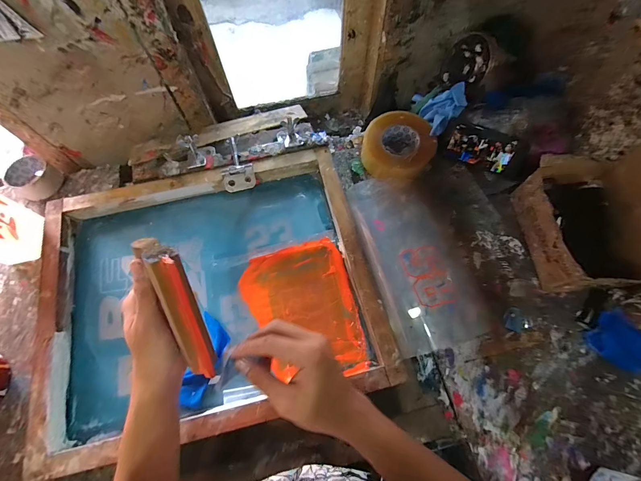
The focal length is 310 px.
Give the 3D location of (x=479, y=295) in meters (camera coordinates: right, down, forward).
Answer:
(0.279, 0.096, 0.537)

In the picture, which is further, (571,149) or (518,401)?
(571,149)

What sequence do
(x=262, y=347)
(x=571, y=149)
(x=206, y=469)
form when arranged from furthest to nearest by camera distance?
(x=571, y=149) → (x=206, y=469) → (x=262, y=347)

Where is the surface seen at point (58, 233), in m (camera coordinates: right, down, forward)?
(-0.477, -0.014, 0.557)

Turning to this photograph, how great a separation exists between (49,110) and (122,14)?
0.26 m

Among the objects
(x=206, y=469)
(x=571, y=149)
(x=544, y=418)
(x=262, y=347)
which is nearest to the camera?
(x=262, y=347)

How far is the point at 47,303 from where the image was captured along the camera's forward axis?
50.6 cm

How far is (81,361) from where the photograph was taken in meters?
0.52

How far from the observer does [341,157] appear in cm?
66.5

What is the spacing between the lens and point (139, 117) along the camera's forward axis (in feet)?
2.14

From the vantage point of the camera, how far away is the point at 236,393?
1.611ft

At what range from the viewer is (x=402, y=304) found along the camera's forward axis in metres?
0.53

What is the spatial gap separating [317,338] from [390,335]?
21.3 cm

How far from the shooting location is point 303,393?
11.48 inches

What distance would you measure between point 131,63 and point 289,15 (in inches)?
58.24

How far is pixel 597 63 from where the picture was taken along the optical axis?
528 mm

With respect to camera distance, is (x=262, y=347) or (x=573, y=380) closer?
(x=262, y=347)

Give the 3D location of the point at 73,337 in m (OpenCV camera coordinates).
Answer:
(-0.426, 0.168, 0.527)

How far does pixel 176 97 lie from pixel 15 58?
240mm

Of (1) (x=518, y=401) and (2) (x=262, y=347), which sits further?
(1) (x=518, y=401)

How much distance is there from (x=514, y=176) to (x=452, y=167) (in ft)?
0.39

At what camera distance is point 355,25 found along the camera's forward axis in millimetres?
672

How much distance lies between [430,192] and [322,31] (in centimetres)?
149.2
